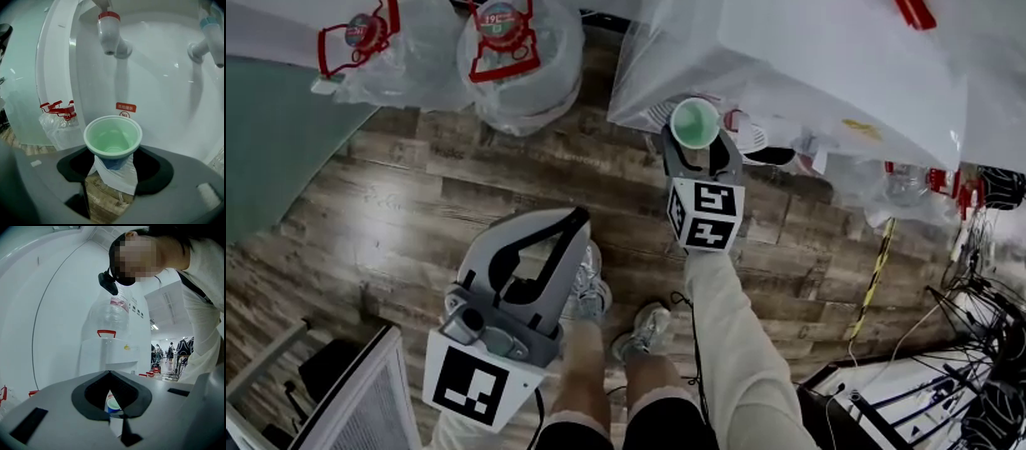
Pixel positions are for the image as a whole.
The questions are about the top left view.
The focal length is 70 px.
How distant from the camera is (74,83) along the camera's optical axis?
107 millimetres

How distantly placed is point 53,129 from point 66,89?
1.697 feet

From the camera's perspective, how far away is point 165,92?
0.236ft

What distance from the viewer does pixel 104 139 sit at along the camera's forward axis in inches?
3.88

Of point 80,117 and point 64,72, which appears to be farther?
point 64,72

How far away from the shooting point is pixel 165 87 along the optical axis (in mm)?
70

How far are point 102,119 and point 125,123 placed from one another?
0.034m

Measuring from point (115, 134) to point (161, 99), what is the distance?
0.271ft

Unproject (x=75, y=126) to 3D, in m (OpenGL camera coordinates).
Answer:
(-0.178, -0.069, -0.292)

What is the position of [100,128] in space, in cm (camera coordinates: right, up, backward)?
(-1.7, -2.4, -9.3)

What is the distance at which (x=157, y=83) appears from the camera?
0.240 feet

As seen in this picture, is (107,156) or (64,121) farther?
(64,121)

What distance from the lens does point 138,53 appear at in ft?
0.223

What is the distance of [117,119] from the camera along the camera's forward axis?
0.094 m

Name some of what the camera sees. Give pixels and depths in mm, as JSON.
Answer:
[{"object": "green cup", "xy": [112, 135], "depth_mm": 99}]

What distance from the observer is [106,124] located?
3.75 inches

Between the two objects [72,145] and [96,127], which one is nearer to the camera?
[96,127]

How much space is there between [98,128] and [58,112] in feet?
0.810
